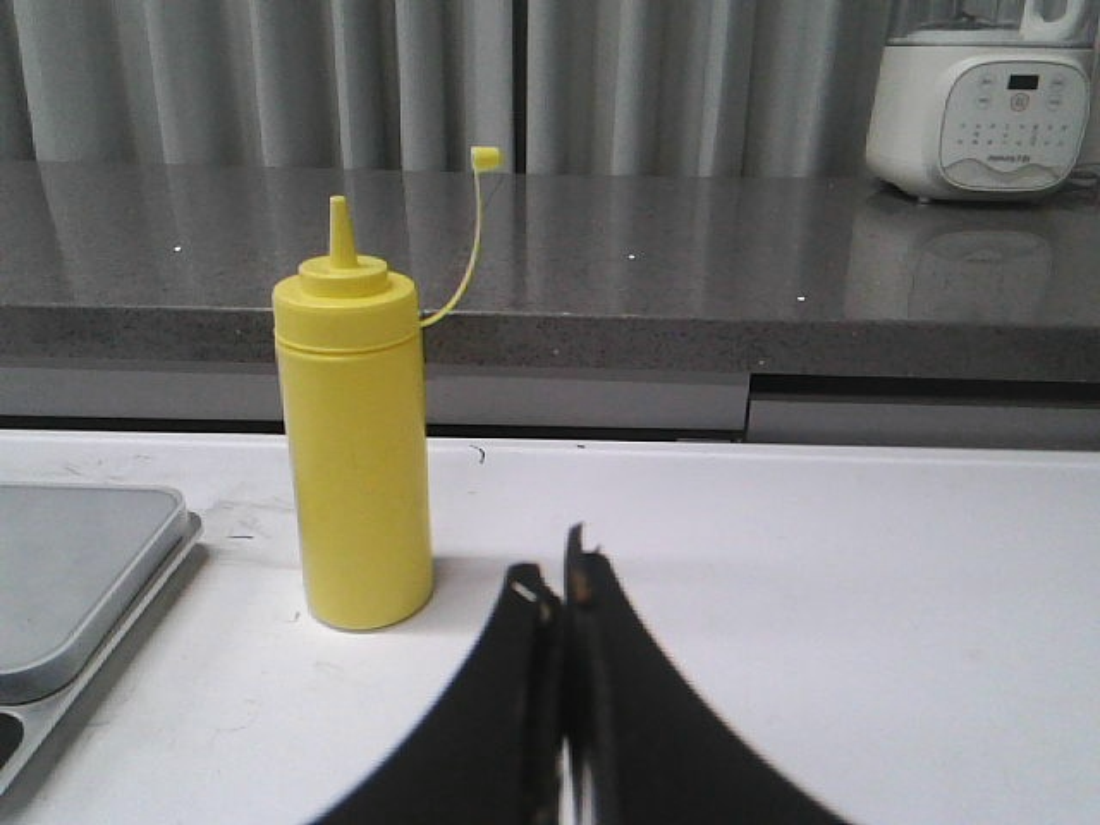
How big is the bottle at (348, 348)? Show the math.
True size ≈ 20.1 cm
Edges: (337, 196), (370, 628)
Apparent size = √((370 − 337)² + (628 − 196)²) = 433 px
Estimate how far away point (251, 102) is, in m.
1.153
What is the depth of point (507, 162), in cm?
115.0
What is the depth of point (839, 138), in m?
1.153
